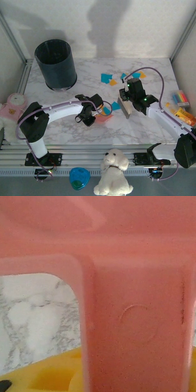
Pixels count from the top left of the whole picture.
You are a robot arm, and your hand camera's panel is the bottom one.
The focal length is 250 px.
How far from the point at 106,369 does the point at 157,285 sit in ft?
0.078

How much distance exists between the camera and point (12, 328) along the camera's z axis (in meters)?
0.148

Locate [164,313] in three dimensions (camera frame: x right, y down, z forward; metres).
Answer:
(0.015, 0.004, 0.056)

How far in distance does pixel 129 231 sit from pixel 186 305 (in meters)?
0.045

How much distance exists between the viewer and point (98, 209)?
91 mm

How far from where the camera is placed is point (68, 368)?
0.074 m

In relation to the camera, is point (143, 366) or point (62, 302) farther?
point (62, 302)

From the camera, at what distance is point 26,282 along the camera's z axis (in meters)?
0.131

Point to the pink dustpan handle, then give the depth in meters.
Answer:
(135, 369), 0.061 meters

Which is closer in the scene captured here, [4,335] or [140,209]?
[140,209]

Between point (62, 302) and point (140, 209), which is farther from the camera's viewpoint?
point (62, 302)

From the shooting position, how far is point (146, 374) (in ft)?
0.199

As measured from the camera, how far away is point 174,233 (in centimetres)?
8.8

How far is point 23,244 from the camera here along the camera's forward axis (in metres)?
0.087

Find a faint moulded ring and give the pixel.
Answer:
[136, 321]

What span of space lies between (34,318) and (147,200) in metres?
0.088

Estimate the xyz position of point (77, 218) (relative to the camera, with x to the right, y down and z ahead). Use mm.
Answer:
(-7, -28, 92)

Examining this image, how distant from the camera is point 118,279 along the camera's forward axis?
0.056 m

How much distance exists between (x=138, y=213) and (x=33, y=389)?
2.52 inches
